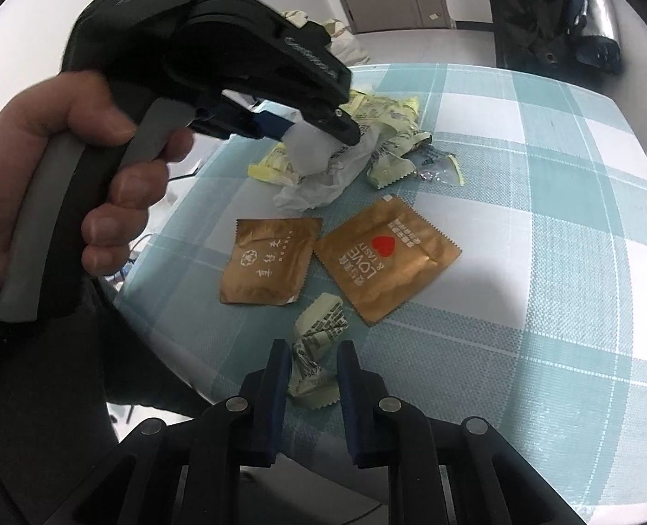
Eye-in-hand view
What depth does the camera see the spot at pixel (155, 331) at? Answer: It's roughly 0.18 m from the lens.
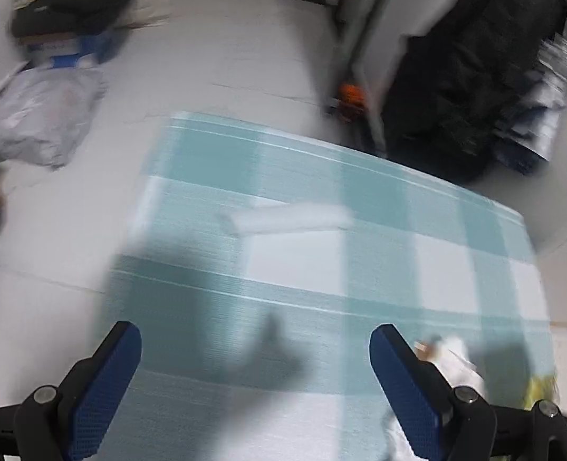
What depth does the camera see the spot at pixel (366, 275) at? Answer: It's roughly 0.24 m from the lens.
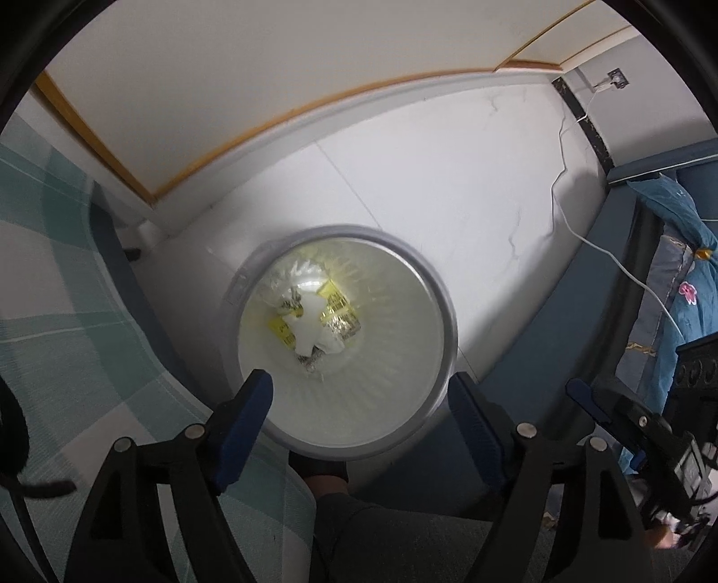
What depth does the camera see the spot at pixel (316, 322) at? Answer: It's roughly 0.42 m from the lens.
